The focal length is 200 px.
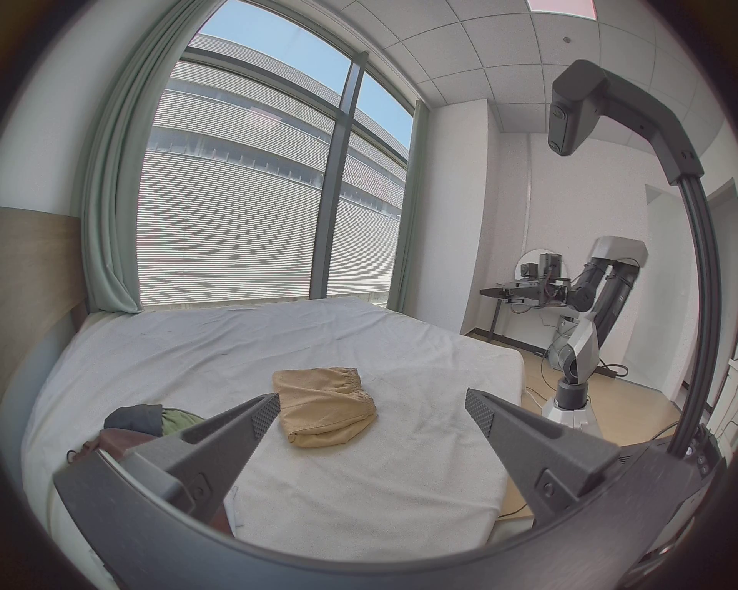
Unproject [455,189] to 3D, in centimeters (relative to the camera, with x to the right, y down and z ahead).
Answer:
(95.6, -116.6, 193.4)

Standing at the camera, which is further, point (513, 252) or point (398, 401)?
point (513, 252)

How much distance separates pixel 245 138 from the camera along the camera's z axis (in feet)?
3.17

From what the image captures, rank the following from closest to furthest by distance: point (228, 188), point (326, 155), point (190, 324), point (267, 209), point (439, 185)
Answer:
point (190, 324) → point (228, 188) → point (267, 209) → point (326, 155) → point (439, 185)

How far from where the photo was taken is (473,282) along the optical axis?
1957 millimetres

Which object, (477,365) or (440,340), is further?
(440,340)

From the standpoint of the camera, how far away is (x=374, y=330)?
110.1 centimetres

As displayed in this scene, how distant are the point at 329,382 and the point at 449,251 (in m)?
1.94

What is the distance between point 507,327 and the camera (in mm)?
2272

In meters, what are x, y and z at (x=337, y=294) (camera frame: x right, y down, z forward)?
(-0.285, -0.011, 1.828)

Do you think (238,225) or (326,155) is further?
(326,155)

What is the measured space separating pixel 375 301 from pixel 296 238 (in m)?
1.09

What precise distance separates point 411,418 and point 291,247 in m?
1.43

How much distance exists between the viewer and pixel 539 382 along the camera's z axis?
152.7 cm

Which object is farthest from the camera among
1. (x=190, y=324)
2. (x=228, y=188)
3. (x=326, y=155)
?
(x=326, y=155)

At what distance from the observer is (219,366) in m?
0.52

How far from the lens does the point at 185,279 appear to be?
0.93 meters

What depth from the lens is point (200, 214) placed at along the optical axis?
0.92m

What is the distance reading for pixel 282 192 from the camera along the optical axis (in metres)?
1.30

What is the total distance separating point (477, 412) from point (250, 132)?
1683mm

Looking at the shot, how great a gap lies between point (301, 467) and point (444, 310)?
205.7 centimetres

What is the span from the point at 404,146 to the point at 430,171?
48.5 cm

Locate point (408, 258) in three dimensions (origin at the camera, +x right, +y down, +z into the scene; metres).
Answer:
(0.451, -0.423, 2.236)
